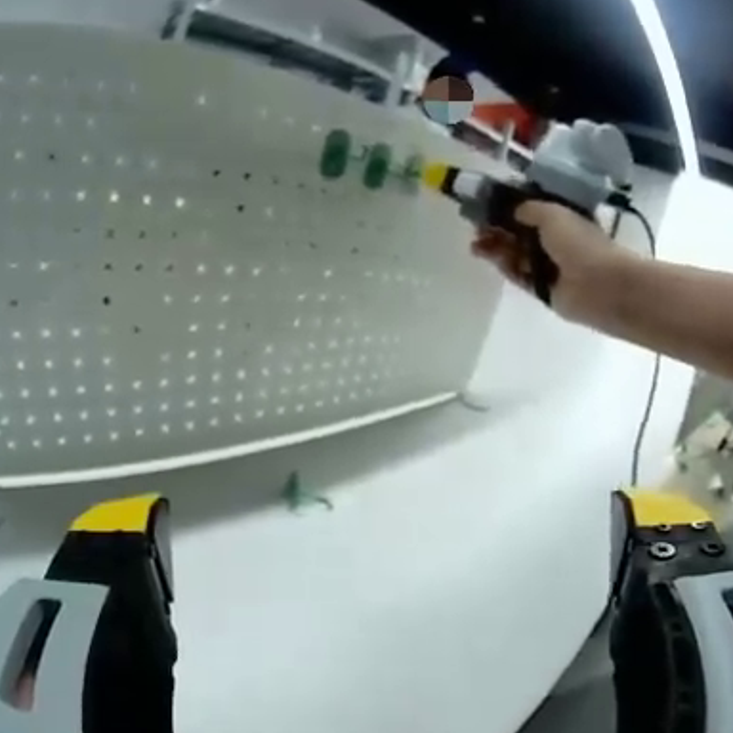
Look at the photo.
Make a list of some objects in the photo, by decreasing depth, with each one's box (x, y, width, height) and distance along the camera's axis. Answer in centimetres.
1. small green object: [363, 143, 28, 48], 37.1 cm
2. small green object: [283, 471, 51, 42], 36.3 cm
3. small green object: [319, 130, 32, 49], 33.6 cm

